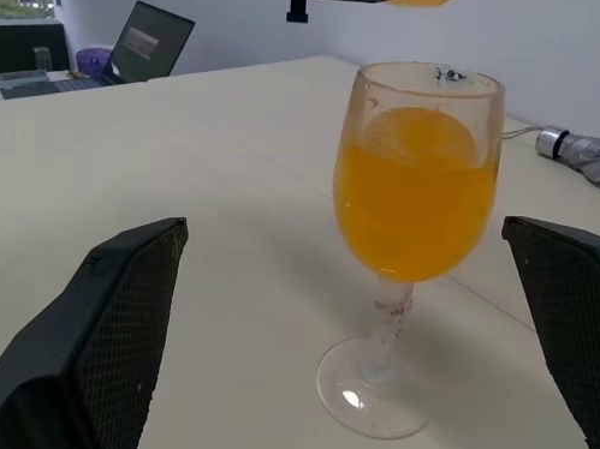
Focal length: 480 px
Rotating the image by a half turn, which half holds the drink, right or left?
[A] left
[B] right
[A] left
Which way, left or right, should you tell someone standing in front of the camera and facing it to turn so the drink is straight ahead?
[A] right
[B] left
[B] left
